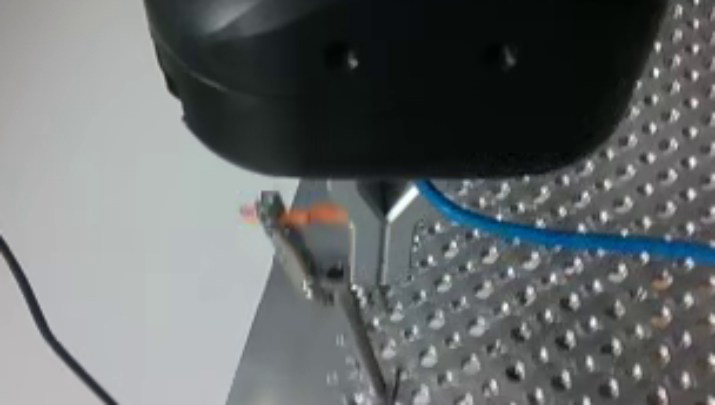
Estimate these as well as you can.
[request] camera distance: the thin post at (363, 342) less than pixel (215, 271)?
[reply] Yep
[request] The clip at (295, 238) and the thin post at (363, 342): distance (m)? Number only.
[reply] 0.080
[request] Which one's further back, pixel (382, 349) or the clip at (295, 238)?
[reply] pixel (382, 349)
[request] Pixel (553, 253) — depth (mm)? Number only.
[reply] 361
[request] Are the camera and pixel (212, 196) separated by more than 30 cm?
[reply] Yep
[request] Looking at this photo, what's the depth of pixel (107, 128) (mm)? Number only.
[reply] 474
